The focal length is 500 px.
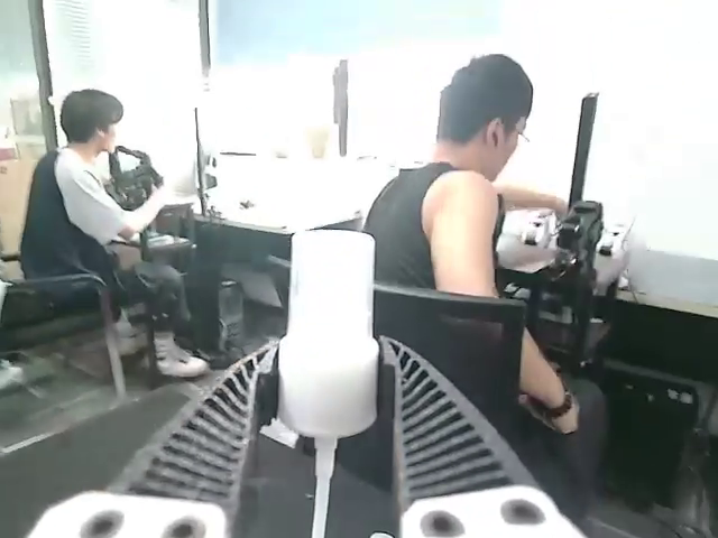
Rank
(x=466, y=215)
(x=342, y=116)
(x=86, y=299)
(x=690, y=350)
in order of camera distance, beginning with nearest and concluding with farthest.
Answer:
(x=466, y=215)
(x=690, y=350)
(x=86, y=299)
(x=342, y=116)

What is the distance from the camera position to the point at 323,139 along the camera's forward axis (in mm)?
2784

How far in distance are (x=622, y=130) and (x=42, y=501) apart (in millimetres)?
1700

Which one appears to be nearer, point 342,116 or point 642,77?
point 642,77

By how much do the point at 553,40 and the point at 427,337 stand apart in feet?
4.557

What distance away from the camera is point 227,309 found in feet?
7.859

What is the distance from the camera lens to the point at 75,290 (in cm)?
186.7

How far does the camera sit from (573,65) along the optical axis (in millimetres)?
1660

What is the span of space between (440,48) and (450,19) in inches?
4.72

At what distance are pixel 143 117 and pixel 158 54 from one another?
0.404 meters

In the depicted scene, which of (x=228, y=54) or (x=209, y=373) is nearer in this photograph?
(x=209, y=373)

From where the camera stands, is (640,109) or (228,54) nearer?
(640,109)

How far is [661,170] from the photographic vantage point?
153.7cm

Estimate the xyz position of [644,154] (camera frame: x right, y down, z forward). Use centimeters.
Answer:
(85.1, -35.5, 156.0)

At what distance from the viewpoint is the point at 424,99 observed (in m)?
2.336

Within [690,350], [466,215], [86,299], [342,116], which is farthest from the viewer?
[342,116]

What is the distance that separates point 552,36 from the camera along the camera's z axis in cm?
169.7

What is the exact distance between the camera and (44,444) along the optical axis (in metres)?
0.665

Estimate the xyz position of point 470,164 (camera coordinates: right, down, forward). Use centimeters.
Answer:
(19.5, -19.9, 95.6)

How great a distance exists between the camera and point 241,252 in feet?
7.974

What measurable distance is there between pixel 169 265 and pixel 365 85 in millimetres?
1280

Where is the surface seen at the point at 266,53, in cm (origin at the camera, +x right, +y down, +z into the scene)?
(-58.2, -124.7, 292.4)

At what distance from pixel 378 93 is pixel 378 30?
11.08 inches
